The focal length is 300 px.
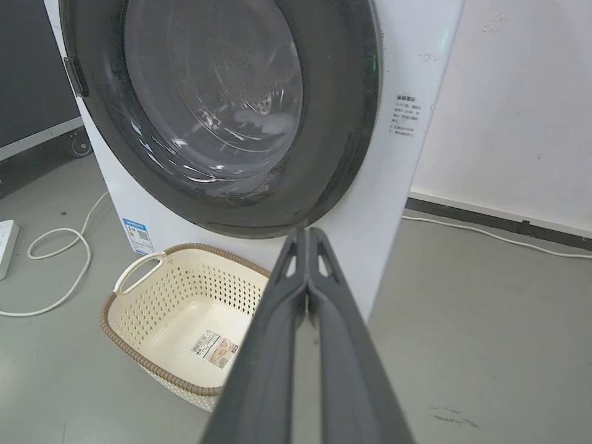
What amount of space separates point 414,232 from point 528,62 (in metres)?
0.52

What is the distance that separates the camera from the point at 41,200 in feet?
3.38

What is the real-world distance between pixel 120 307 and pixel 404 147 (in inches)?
21.28

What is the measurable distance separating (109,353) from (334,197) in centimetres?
55.8

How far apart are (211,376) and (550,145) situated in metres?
0.99

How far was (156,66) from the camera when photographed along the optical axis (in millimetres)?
481

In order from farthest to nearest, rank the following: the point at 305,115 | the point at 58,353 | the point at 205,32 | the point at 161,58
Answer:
the point at 58,353, the point at 161,58, the point at 205,32, the point at 305,115

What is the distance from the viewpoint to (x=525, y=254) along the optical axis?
862 millimetres

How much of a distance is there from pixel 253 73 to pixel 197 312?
514 millimetres

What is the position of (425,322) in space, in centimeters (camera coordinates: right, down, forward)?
(29.5, 23.0, 68.5)

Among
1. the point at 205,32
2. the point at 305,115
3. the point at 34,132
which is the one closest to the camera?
the point at 305,115

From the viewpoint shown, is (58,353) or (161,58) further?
(58,353)

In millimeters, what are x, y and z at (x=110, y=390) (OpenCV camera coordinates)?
(-340, 309, 548)

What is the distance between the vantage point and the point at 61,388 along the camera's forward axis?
0.55 m

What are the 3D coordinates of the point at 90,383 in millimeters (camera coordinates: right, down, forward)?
(-384, 303, 556)

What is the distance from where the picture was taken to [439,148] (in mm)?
882

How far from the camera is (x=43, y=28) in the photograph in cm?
96.8

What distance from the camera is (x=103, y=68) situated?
466mm

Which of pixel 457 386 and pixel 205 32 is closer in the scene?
pixel 205 32

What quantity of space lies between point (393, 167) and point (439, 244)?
60.0cm

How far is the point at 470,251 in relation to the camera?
0.87m

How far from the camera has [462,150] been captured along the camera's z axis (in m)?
0.86
